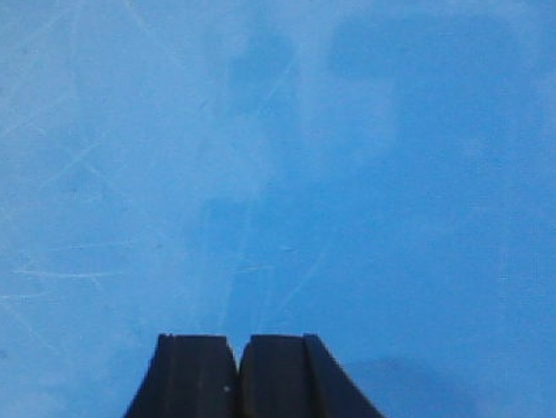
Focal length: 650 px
> In this photo, does the spot at pixel [253, 118] lie less than 3 inches from the point the shot was taken from?
no
> the depth at the scratched blue door seen at [212, 129] (inches)? Number only.
6.7
> Depth reading at the spot at pixel [121, 77] (inches)? Number only.
6.6
